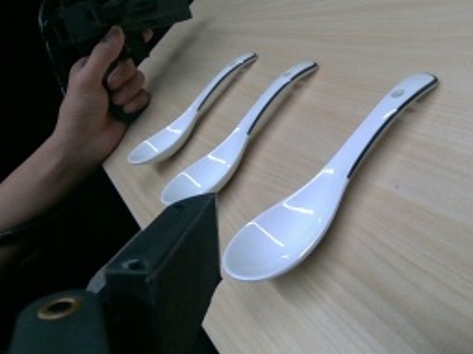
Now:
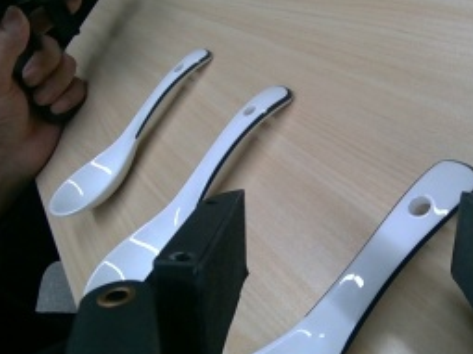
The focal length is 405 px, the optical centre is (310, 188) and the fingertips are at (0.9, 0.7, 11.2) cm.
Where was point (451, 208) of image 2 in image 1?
[416, 91]
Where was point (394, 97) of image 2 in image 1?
[385, 52]
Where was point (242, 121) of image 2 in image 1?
[281, 79]
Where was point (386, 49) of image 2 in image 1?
[381, 29]
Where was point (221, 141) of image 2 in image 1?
[263, 97]
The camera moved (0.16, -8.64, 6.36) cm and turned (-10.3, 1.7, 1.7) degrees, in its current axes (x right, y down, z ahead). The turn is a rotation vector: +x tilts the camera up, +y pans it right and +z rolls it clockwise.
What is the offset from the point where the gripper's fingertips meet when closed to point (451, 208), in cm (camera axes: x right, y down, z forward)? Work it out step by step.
In image 1: (416, 91)
Lens distortion: small
Without the rotation = (416, 91) rotated by (10.3, -1.7, -1.7) degrees = (405, 8)
Disparity in y = 8 - 208 = -200 px
Pixels from centre = 8 - 188 = -180 px
Depth = (focal length * move down - pixels from centre * move ahead) / disparity = (405 * (-8.64) - (-180) * 6.36) / (-200) = (-3499.2 - (-1144.8)) / (-200) = -2354.4 / (-200) = 11.8 cm
Right of the camera = (x - centre x) * depth / focal length = (451 - 310) * 11.8 / 405 = 4.1 cm
Down from the camera = (y - centre y) * depth / focal length = (208 - 188) * 11.8 / 405 = 0.6 cm
Offset = (right, down, depth) - fingertips = (4.1, 0.6, 11.8) - (0.9, 0.7, 11.2) = (3.2, -0.1, 0.6) cm
Between the fingers? maybe
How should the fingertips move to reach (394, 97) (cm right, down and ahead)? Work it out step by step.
In image 1: (385, 52)
Lens distortion: small
Without the rotation = (385, 52) rotated by (10.3, -1.7, -1.7) degrees = (373, -36)
Disparity in y = -36 - 97 = -133 px
Pixels from centre = -36 - 188 = -224 px
Depth = (focal length * move down - pixels from centre * move ahead) / disparity = (405 * (-8.64) - (-224) * 6.36) / (-133) = (-3499.2 - (-1424.64)) / (-133) = -2074.56 / (-133) = 15.6 cm
Right of the camera = (x - centre x) * depth / focal length = (394 - 310) * 15.6 / 405 = 3.2 cm
Down from the camera = (y - centre y) * depth / focal length = (97 - 188) * 15.6 / 405 = -3.5 cm
Offset = (right, down, depth) - fingertips = (3.2, -3.5, 15.6) - (0.9, 0.7, 11.2) = (2.3, -4.2, 4.4) cm
Between the fingers? no
